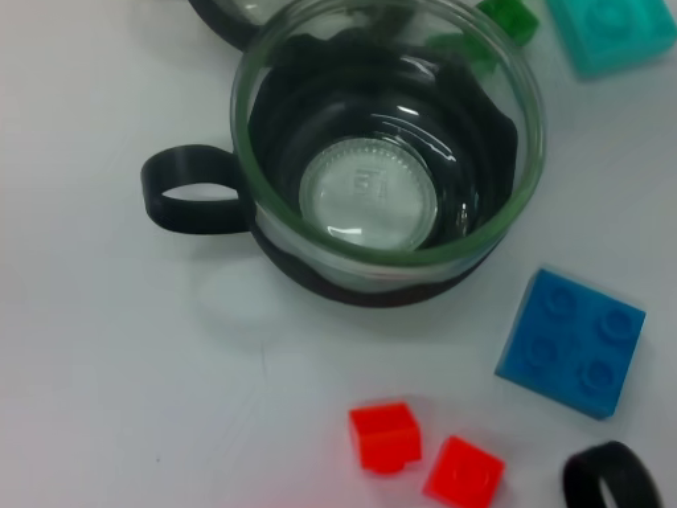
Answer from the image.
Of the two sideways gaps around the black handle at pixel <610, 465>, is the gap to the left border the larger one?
yes
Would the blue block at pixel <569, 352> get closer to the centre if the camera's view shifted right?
yes
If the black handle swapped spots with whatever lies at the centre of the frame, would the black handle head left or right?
left
